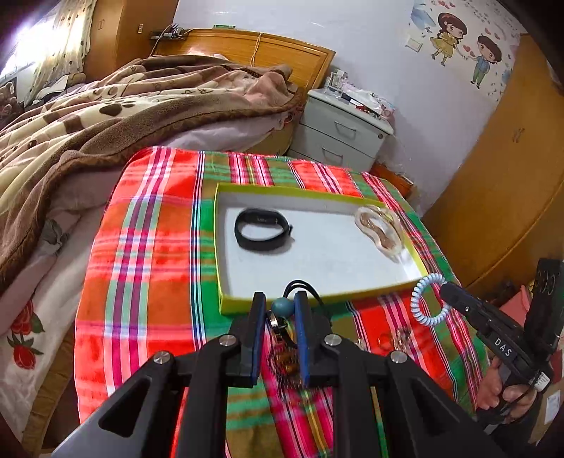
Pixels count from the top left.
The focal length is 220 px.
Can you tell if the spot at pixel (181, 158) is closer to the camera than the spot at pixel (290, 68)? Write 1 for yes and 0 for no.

1

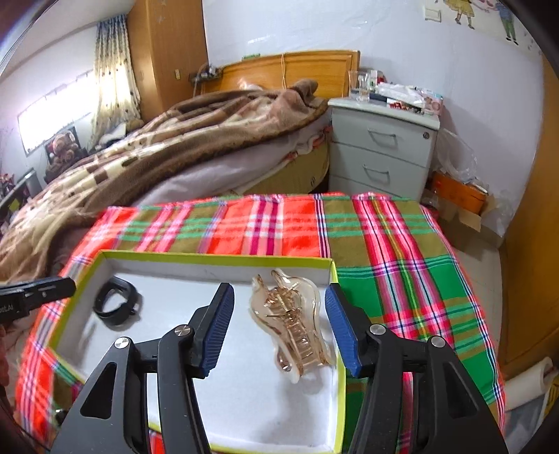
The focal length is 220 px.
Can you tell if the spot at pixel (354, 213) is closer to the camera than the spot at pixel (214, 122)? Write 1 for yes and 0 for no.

1

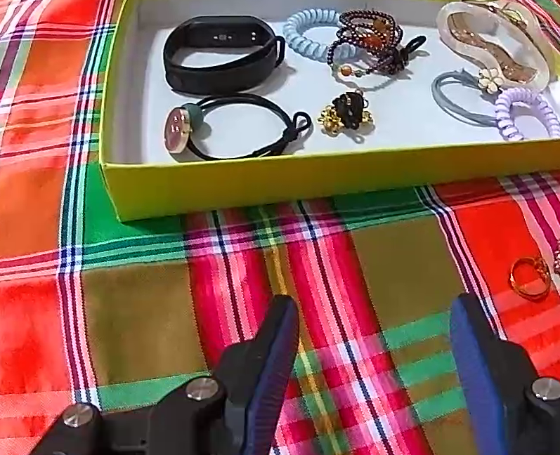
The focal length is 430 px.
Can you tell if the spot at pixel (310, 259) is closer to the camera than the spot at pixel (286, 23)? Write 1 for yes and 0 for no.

1

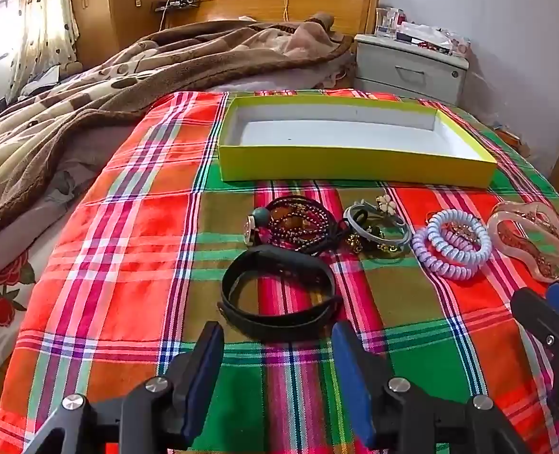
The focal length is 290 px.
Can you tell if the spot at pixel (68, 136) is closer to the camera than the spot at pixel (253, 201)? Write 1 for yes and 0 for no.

0

